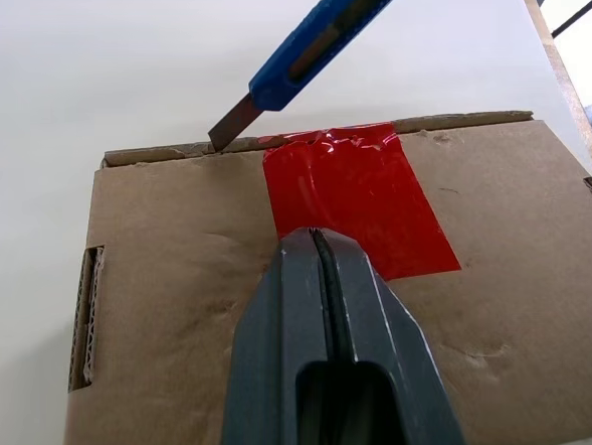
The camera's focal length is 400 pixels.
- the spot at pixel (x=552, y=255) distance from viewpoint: 10.9 centimeters.
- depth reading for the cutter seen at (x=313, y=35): 9.5 centimeters.
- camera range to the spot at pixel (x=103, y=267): 9.5 centimeters.
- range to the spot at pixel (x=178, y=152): 11.4 centimeters.
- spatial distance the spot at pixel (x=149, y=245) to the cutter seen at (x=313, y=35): 6.6 centimeters.
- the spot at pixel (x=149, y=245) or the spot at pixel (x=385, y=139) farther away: The spot at pixel (x=385, y=139).
